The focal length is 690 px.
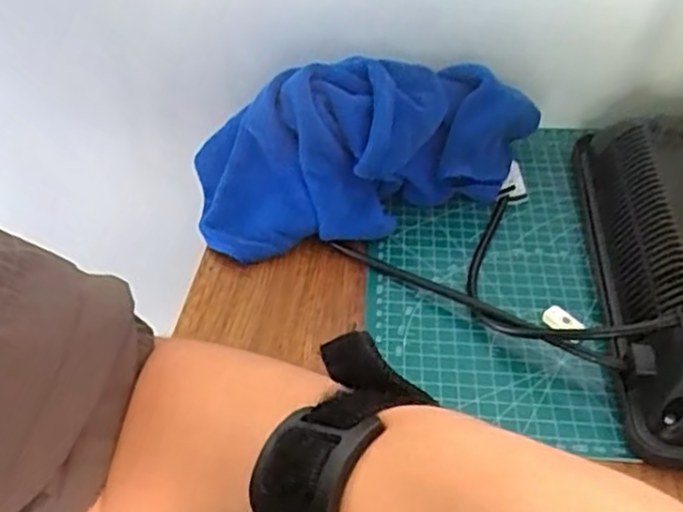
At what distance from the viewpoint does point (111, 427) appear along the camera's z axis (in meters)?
0.268

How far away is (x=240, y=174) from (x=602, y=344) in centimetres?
26.3

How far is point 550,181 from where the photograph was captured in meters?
0.513

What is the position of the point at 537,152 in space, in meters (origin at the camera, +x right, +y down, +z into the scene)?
(0.150, -0.079, 0.530)

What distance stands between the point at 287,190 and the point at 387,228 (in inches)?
2.85

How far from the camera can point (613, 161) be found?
496 millimetres

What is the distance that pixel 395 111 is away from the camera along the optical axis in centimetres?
46.1

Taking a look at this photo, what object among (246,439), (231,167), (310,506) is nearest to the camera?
(310,506)

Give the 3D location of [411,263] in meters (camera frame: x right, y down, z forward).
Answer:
(0.046, 0.005, 0.455)

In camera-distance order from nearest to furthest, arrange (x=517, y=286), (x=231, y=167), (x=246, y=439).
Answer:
(x=246, y=439)
(x=517, y=286)
(x=231, y=167)

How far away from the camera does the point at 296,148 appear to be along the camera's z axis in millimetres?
459

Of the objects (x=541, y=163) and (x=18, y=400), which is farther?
(x=541, y=163)

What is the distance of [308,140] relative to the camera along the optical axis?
0.452m

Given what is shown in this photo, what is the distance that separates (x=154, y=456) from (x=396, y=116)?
0.960 feet

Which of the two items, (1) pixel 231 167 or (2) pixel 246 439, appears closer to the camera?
(2) pixel 246 439

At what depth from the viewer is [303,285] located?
443 mm

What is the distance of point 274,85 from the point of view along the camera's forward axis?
453 mm

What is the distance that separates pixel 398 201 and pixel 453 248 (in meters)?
0.057

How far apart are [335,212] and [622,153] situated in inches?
8.28

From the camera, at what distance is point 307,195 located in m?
0.458

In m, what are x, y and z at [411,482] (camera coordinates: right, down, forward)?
(0.016, 0.053, 0.162)

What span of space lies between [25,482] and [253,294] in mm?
221

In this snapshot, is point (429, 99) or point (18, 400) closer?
point (18, 400)
